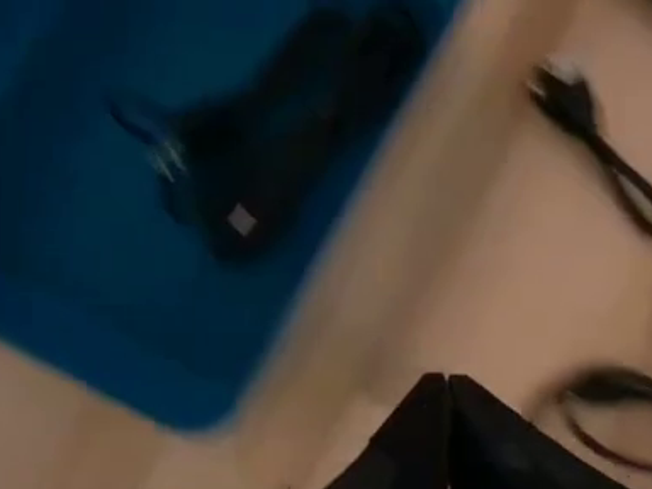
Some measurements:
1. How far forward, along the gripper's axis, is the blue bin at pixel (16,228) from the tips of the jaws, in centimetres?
approximately 16 cm
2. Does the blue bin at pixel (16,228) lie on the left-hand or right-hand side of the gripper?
left
